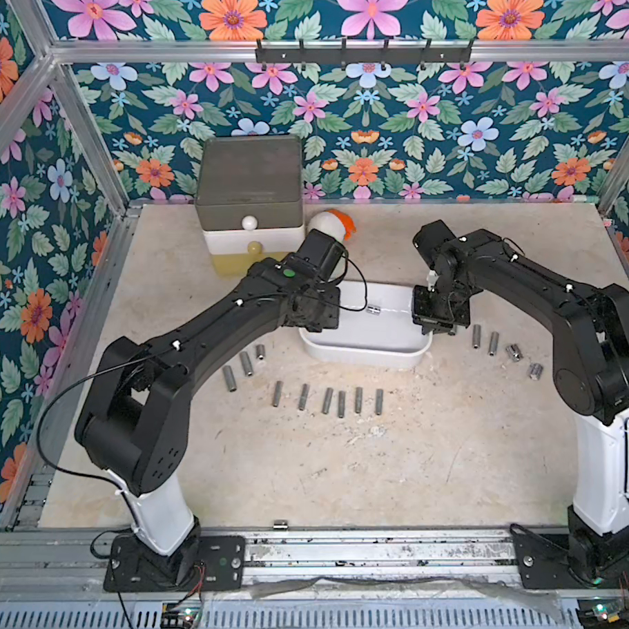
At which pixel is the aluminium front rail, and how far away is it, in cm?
(396, 583), 73.5 cm
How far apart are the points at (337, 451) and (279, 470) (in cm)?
10.1
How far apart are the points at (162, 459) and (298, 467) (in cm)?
41.7
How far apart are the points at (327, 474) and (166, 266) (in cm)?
56.2
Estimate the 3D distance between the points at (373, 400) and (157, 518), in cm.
44.2
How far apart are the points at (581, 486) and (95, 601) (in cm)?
69.5
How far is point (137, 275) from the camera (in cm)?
110.0
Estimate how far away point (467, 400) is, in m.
0.92
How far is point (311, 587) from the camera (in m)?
0.73
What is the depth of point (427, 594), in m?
0.73
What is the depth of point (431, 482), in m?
0.83
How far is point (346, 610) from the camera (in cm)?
71.8
